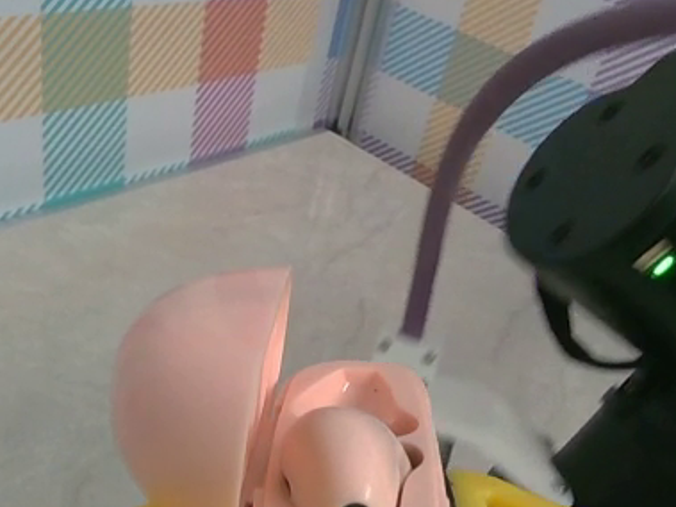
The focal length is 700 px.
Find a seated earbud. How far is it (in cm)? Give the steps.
Position in the image: (346, 466)
Edges: (280, 455), (398, 493)
Size in pixels = √((398 − 280)² + (493 − 455)²) = 124 px
Physical size ≈ 1.2 cm
Distance from the camera = focal length × physical size / size in pixels = 700 × 1.2 / 124 = 6.8 cm
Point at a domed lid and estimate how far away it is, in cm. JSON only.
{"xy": [200, 356], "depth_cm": 6.6}
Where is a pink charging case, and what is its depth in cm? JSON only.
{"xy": [204, 418], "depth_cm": 6.2}
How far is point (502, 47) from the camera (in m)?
0.805
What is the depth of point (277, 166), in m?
0.789
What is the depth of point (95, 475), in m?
0.418
